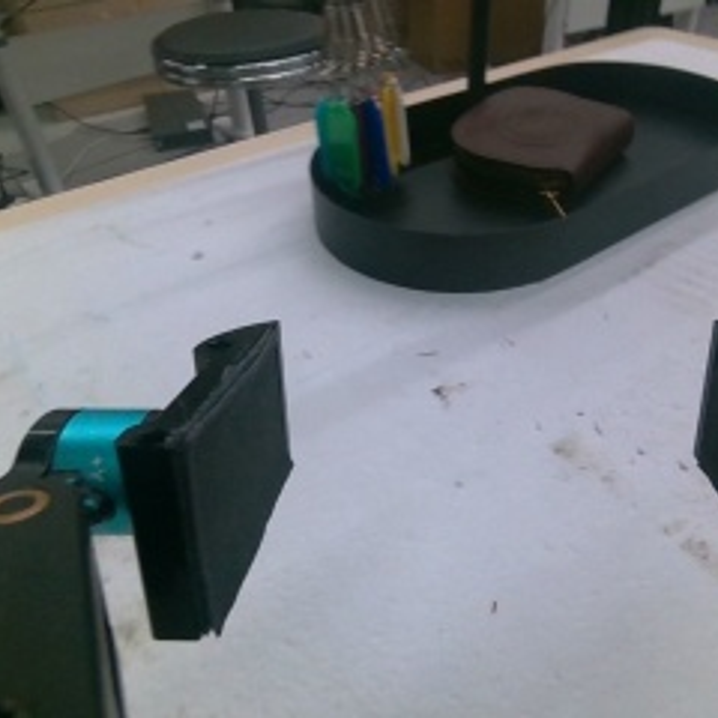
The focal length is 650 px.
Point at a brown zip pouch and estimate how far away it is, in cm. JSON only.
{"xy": [539, 139], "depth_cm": 36.3}
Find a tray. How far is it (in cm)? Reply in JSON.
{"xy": [426, 237], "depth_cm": 27.6}
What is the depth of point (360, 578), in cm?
18.0
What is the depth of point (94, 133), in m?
2.085
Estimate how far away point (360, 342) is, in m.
0.264
